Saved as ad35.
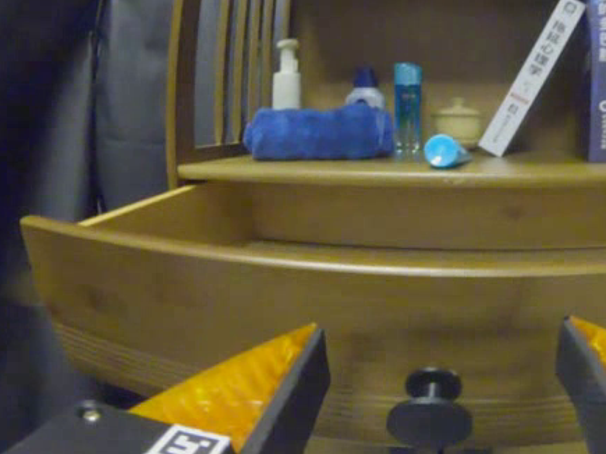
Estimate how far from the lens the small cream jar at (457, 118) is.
I'd estimate 0.584 m.
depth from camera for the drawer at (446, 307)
It's 0.173 m away.
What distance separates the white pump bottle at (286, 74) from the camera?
0.650 m.
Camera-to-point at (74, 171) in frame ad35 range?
Roughly 0.772 m.
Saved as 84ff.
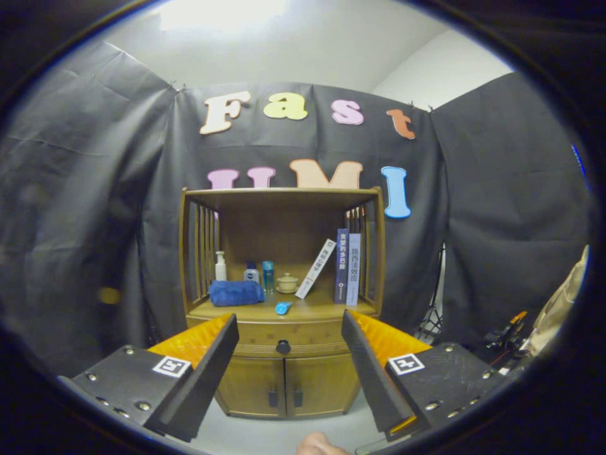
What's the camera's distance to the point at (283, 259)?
Close to 0.855 m.
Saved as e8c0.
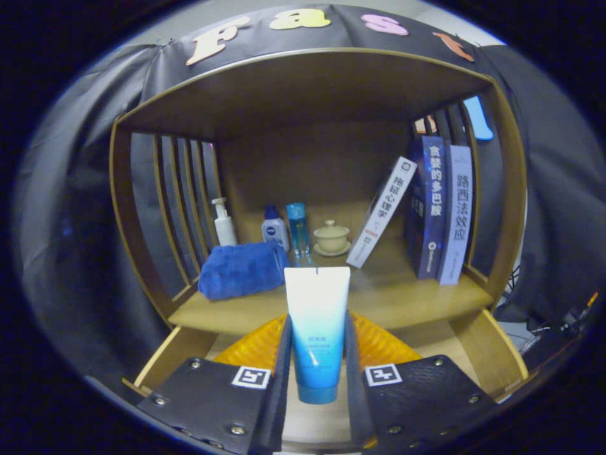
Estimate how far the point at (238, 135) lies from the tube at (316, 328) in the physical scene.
My estimate is 0.550 m.
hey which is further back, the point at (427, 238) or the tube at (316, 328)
Farther: the point at (427, 238)
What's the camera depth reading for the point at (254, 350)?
The camera is 0.079 m from the point at (254, 350).
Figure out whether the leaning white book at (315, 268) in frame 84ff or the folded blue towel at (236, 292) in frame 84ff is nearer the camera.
Pretty sure it's the folded blue towel.
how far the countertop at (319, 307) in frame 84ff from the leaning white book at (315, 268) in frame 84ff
Around 0.153 m, point to point.
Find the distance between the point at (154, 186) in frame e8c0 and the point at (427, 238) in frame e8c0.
That's roughly 0.748 m.
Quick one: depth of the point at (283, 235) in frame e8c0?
Close to 0.511 m.
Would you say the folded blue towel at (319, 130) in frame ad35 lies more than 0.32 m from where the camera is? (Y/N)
Y
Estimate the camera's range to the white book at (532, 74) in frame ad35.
About 0.475 m.
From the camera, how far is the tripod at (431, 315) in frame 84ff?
The tripod at (431, 315) in frame 84ff sits about 1.117 m away.
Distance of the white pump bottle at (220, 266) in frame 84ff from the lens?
About 0.732 m from the camera.
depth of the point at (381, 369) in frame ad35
The camera is 0.191 m from the point at (381, 369) in frame ad35.
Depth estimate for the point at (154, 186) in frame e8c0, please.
Estimated at 0.531 m.
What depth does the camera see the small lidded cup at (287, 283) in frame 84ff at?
About 0.744 m from the camera.
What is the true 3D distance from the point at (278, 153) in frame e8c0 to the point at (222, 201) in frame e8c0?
They're about 0.201 m apart.
